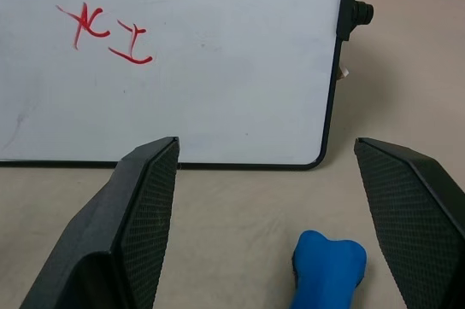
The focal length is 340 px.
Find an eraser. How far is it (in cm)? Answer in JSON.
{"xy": [327, 274], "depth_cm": 15.9}
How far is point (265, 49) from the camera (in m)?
0.214
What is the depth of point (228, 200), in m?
0.211
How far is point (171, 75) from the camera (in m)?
0.210
